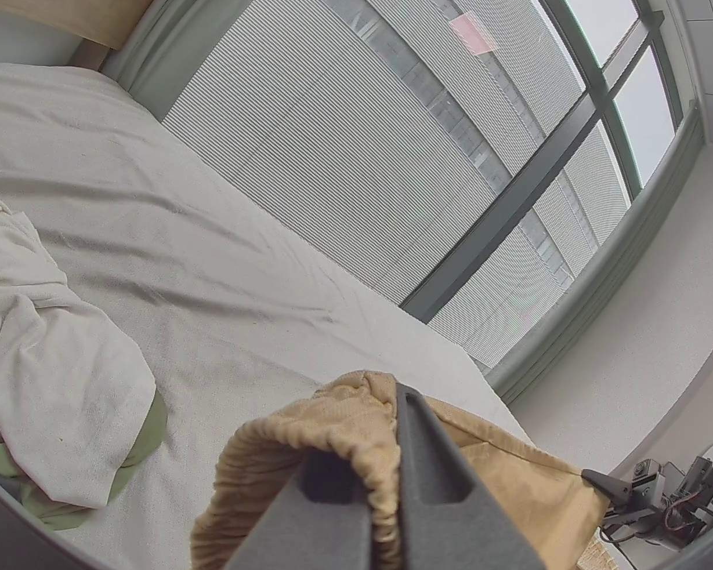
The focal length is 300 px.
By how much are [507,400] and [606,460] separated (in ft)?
2.294

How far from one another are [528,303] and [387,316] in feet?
3.216

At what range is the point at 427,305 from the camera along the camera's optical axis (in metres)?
1.401

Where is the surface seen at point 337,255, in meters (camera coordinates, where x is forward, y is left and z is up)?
(1.248, 0.078, 0.122)

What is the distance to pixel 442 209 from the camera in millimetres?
1280

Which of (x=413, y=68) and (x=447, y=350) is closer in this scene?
(x=413, y=68)

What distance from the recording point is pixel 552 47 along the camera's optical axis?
988mm

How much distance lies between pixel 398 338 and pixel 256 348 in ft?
1.981

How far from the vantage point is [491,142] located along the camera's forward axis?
1.175m

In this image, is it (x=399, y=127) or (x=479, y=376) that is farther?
(x=479, y=376)

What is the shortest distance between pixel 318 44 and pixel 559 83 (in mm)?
1216

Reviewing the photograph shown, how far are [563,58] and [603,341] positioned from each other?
166.8cm

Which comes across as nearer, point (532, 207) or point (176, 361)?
point (176, 361)

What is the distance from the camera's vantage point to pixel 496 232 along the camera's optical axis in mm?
1282

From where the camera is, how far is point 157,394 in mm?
245

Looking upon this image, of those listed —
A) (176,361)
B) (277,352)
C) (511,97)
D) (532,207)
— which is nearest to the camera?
(176,361)

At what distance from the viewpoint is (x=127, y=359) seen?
23.3 centimetres

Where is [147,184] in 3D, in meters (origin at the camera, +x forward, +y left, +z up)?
(0.487, 0.405, 0.176)

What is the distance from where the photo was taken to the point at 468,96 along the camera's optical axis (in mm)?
1045

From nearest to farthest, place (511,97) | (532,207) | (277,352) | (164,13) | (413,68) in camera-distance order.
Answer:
1. (277,352)
2. (164,13)
3. (413,68)
4. (511,97)
5. (532,207)

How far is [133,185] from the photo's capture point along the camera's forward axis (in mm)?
447

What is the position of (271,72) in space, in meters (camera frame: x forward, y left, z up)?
(0.855, 0.310, 0.718)

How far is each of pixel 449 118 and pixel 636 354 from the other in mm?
1718
